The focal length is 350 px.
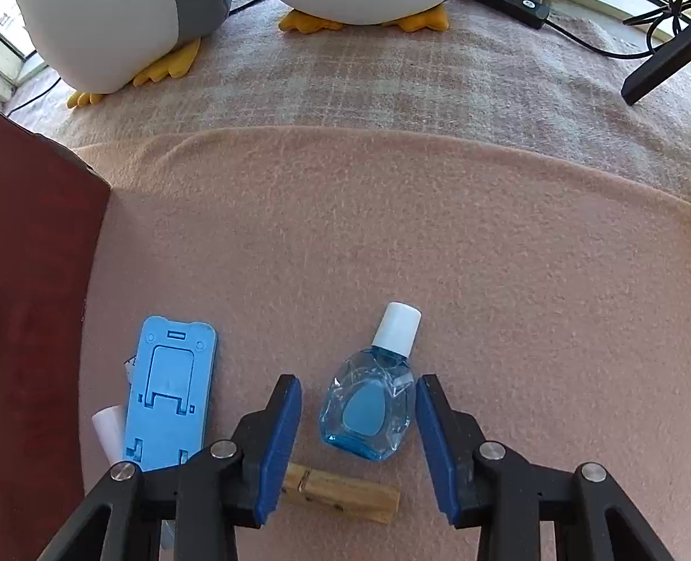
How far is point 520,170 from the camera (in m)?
0.14

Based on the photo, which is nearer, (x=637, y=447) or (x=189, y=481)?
(x=189, y=481)

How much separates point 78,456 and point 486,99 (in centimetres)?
29.8

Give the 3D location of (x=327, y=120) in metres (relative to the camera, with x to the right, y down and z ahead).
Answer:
(-0.009, -0.079, 0.159)

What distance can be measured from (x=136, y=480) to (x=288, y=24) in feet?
0.79

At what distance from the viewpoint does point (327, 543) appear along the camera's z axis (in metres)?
0.11

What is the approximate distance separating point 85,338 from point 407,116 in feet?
0.68

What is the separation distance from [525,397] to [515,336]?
2.5cm

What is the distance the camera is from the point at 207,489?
0.199 ft

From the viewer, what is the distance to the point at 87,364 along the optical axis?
151 mm

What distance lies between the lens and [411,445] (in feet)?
0.39

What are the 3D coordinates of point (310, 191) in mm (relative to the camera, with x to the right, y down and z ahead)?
(-15, -39, 149)

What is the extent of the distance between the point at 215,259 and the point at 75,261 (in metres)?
0.09

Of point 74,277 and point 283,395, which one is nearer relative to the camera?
point 283,395

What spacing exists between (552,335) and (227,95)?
0.681ft

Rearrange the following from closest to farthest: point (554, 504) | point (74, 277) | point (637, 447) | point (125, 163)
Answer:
point (554, 504)
point (637, 447)
point (74, 277)
point (125, 163)

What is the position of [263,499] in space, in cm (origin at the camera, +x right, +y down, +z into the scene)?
(-1.9, 4.8, 6.4)

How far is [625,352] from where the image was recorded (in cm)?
11.0

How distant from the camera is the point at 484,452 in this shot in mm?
69

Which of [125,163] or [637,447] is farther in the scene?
[125,163]

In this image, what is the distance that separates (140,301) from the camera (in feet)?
0.50

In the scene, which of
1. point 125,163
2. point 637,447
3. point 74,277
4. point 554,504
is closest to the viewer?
point 554,504

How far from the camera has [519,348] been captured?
120mm
